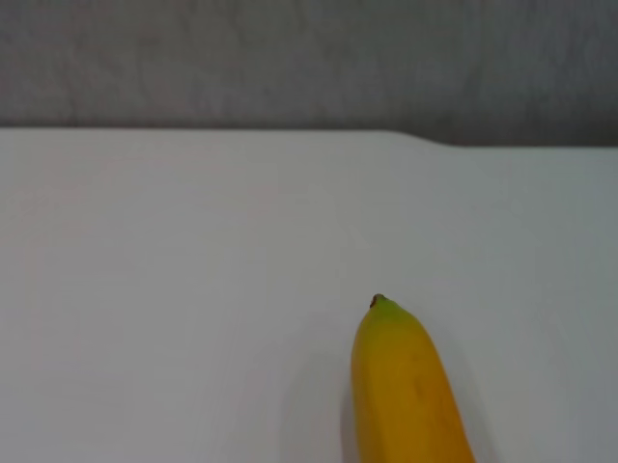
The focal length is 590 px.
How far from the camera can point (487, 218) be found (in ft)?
1.306

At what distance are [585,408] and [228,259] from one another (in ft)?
0.699

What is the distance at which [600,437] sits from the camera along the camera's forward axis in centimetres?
28.7

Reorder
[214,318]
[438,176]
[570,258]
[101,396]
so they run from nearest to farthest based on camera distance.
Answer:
[101,396] < [214,318] < [570,258] < [438,176]

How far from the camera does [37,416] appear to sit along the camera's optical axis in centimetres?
28.9

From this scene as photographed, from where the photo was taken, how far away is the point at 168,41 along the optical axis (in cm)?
42.9

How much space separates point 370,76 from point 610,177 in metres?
0.189

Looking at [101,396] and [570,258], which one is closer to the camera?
[101,396]

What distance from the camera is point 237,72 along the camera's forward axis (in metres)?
0.443

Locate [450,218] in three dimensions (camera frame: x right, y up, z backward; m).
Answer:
(0.100, 0.011, -0.397)

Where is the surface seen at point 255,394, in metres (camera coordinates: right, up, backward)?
(-0.024, -0.082, -0.300)

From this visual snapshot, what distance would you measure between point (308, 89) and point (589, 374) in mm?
273

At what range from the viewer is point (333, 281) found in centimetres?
35.6

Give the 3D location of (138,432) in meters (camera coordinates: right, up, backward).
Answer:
(-0.078, -0.095, -0.284)

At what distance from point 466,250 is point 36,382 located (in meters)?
0.260

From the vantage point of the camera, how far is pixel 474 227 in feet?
1.286

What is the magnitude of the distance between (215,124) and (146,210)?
0.111 metres

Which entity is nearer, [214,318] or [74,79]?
[214,318]

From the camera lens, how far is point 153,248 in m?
0.373

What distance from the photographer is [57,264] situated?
1.187 ft

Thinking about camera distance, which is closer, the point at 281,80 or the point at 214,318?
the point at 214,318

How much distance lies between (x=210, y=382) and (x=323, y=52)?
253 mm

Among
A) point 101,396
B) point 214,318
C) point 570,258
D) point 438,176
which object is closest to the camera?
point 101,396
